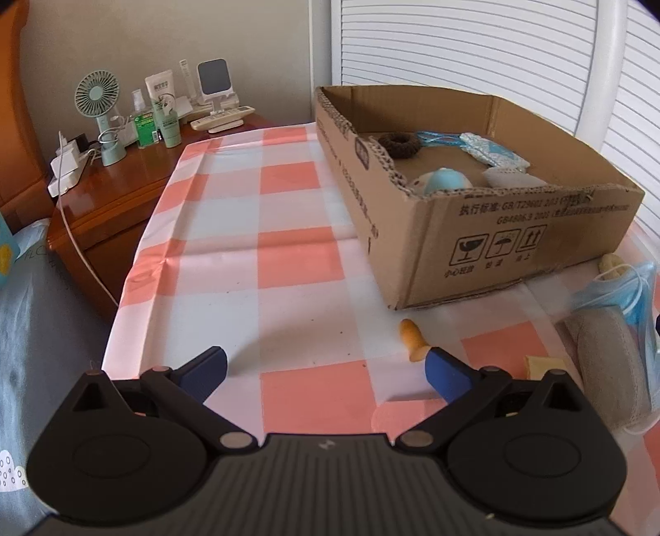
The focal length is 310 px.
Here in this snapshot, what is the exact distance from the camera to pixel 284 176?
0.285m

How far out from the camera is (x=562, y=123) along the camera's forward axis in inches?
14.28

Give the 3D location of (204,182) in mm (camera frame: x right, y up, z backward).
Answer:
(-123, 95, -283)

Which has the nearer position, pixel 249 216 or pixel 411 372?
pixel 411 372

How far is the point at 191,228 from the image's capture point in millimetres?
229

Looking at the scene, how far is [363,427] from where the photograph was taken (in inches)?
5.15

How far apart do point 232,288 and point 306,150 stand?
0.205 meters

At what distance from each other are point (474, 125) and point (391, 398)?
14.70 inches

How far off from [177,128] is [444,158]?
48.9 cm

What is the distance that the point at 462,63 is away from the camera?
0.473 meters

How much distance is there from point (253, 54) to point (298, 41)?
0.476 feet

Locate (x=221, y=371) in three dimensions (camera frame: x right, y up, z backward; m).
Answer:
(-0.048, -0.043, -0.131)

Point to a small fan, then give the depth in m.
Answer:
(100,116), 0.435 m

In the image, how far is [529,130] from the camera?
283mm

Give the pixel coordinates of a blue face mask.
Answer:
[631, 301]

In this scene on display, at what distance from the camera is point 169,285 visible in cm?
18.7

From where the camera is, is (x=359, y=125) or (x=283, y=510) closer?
(x=283, y=510)

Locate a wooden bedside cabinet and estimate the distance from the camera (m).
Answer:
[123,194], 0.399 m

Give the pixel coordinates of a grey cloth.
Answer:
(610,363)

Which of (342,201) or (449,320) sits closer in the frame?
(449,320)

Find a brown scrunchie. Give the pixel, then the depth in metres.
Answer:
[399, 143], 0.270 metres

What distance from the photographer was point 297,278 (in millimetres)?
194

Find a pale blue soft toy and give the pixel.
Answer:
(443, 182)
